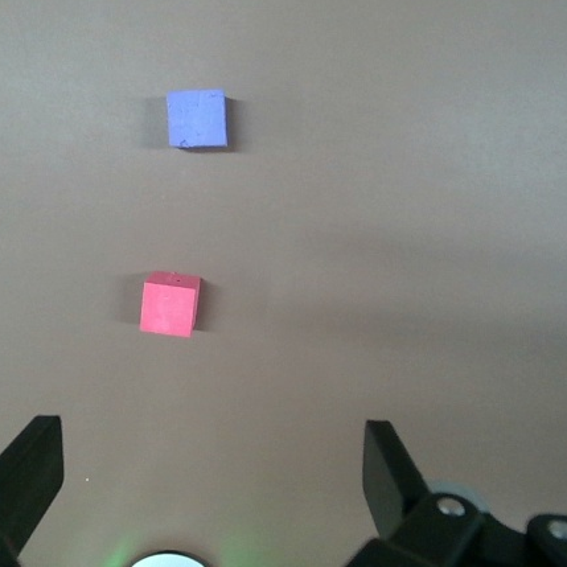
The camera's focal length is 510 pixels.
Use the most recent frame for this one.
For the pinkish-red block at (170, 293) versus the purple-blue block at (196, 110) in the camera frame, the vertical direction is down.
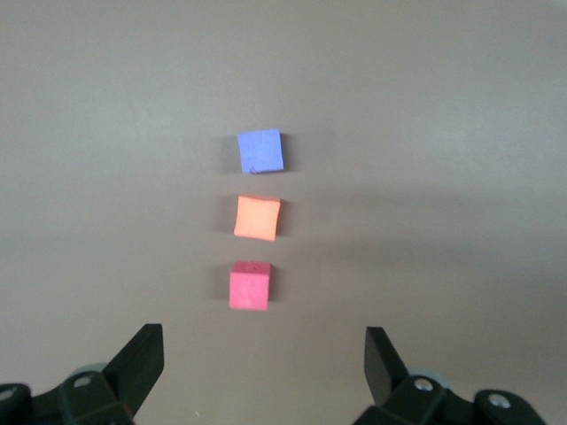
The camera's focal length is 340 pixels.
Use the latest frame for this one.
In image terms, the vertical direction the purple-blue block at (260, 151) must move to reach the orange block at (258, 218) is down.
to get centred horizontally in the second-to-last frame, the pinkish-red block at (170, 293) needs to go right.
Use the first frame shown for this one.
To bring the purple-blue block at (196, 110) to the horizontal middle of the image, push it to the right.
